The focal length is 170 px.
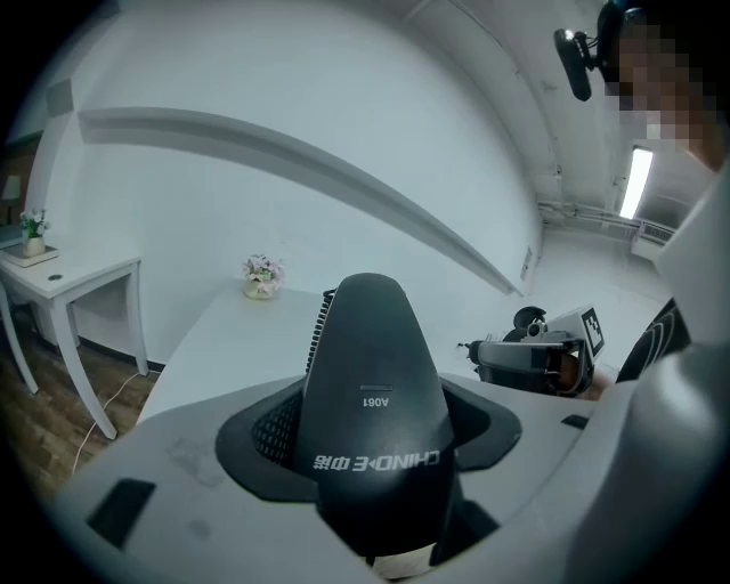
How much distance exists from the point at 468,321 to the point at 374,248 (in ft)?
5.09

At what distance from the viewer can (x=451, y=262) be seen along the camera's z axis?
1.40 metres

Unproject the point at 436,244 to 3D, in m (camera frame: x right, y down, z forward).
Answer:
(0.533, -0.357, 1.250)

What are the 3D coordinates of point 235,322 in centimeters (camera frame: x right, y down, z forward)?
(-38.8, 9.3, 43.3)

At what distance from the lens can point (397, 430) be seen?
66mm

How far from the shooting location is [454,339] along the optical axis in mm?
1833

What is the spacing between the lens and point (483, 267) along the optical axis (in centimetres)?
167.7

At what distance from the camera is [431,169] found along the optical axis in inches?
34.52

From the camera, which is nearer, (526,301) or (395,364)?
(395,364)

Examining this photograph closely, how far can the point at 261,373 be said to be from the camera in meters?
0.31

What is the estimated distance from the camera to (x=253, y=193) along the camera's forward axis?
0.65 metres

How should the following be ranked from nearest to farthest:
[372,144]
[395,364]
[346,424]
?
[346,424], [395,364], [372,144]

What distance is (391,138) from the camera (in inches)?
28.22

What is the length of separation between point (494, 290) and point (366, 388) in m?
2.56

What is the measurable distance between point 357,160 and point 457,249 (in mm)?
1116

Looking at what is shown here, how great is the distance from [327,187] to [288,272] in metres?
0.49

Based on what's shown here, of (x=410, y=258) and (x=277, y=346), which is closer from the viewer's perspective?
(x=277, y=346)

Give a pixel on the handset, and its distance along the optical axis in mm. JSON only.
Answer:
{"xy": [371, 422], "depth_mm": 69}
